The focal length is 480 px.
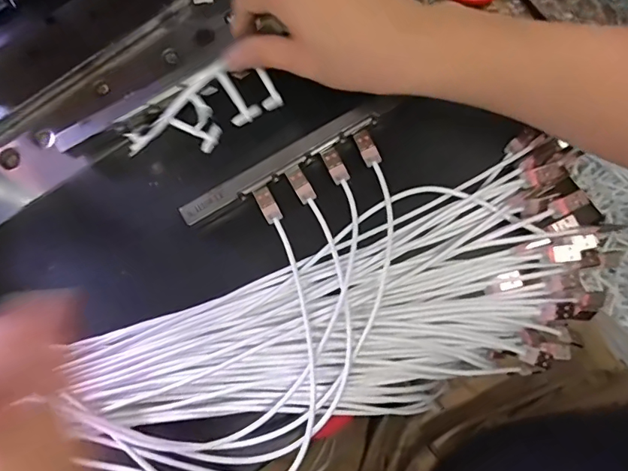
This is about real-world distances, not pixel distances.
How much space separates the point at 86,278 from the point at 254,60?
20.4 centimetres

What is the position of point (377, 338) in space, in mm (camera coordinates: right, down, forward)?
(43, 69, 325)

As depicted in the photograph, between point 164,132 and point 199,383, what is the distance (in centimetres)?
18.7

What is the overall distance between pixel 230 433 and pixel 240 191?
0.167 m

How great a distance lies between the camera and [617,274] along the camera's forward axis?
0.730 m

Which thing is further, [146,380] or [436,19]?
[146,380]

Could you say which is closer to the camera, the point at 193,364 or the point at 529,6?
the point at 193,364

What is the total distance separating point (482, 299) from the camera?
0.345 metres

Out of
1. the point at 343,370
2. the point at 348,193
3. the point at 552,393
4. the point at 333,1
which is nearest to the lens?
the point at 333,1

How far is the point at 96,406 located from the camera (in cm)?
31.5

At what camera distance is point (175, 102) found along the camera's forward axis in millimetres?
362

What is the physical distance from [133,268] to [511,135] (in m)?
0.302

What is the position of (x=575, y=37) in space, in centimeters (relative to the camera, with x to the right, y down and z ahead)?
(15.3, -11.7, 28.3)

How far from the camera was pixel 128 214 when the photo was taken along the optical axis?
0.374 meters

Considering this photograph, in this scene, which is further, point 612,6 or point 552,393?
point 552,393

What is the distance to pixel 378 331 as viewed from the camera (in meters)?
0.326

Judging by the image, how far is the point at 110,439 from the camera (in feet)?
1.010

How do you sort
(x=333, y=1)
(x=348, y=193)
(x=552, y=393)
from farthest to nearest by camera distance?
(x=552, y=393) > (x=348, y=193) > (x=333, y=1)

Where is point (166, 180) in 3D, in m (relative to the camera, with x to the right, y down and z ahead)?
(-0.114, -0.043, 0.374)

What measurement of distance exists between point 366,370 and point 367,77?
194 millimetres

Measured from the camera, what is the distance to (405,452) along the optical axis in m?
0.488

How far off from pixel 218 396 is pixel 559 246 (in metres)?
0.259

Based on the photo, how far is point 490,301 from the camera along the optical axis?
34.5 cm
